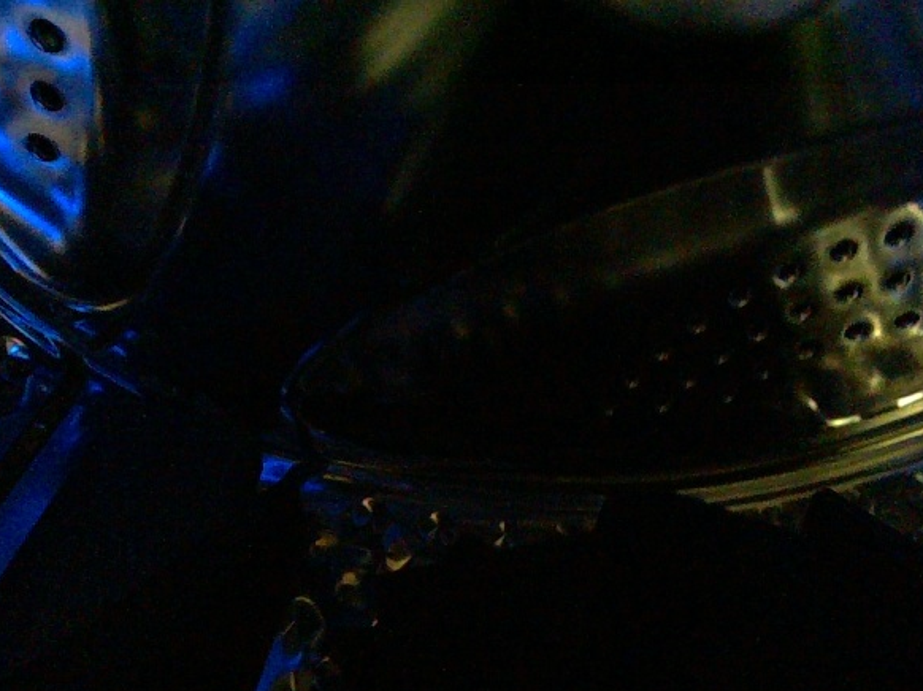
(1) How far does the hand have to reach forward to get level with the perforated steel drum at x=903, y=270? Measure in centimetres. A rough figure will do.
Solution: 14 centimetres
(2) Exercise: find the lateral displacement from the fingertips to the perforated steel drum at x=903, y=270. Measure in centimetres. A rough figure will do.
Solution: 14 centimetres right
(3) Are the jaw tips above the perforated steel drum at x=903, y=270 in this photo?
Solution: no
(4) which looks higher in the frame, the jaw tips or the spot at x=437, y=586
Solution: the jaw tips
